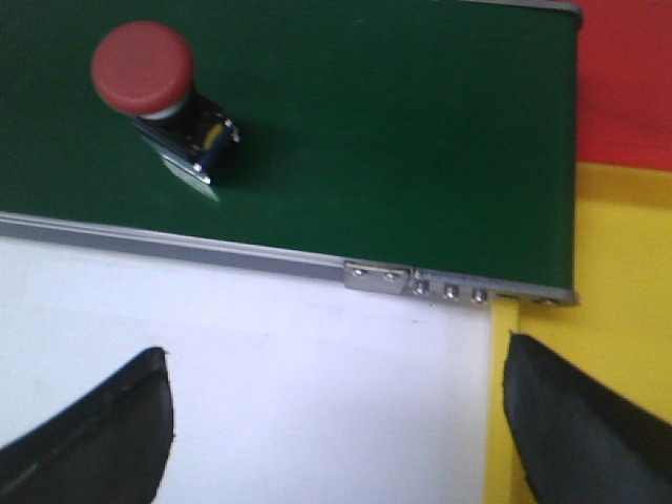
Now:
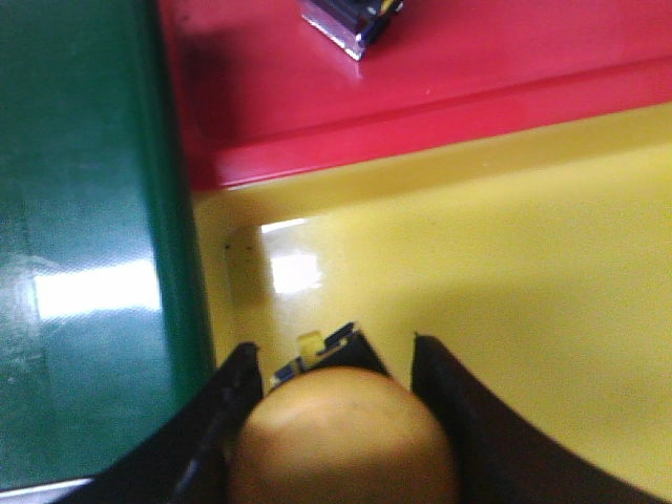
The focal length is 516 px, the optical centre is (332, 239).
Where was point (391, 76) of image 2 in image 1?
[670, 134]
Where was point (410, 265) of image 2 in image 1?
[658, 255]
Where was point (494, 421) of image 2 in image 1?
on the gripper
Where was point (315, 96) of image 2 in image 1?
[616, 130]
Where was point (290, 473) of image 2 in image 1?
out of view
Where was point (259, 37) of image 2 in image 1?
[585, 86]
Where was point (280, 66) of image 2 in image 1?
[596, 106]
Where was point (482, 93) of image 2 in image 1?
out of view
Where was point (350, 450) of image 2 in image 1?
out of view
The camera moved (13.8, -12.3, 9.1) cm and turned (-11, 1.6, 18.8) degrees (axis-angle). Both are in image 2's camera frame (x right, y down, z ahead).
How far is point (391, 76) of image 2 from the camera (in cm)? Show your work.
Match in image 1: (670, 134)
Lens distortion: small
With the camera's turn undone = (670, 134) rotated by (11, -1.6, -18.8) degrees = (605, -81)
Disparity in x = 605 - 391 = 214 px
Pixels from centre = 605 - 332 = 273 px
Depth = (focal length · move right - pixels from centre · move ahead) / disparity = (516 · 13.8 - 273 · 9.1) / 214 = (7120.8 - 2484.3) / 214 = 4636.5 / 214 = 21.7 cm
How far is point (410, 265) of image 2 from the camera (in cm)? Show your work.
Match in image 1: (658, 255)
Lens distortion: small
With the camera's turn undone = (658, 255) rotated by (11, -1.6, -18.8) degrees = (620, 51)
Disparity in y = 51 - 265 = -214 px
Pixels from centre = 51 - 239 = -188 px
Depth = (focal length · move down - pixels from centre · move ahead) / disparity = (516 · (-12.3) - (-188) · 9.1) / (-214) = (-6346.8 - (-1710.8)) / (-214) = -4636 / (-214) = 21.7 cm
